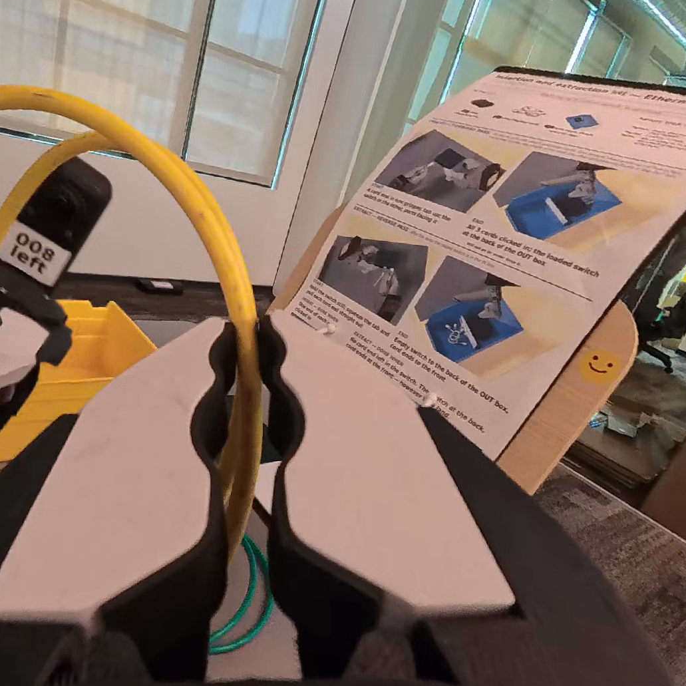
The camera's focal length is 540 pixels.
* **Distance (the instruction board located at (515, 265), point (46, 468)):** 0.444 m
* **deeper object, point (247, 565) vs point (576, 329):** point (247, 565)
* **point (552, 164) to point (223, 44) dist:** 3.181 m
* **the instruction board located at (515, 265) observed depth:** 0.474 m
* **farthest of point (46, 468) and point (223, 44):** point (223, 44)
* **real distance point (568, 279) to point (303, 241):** 3.472 m
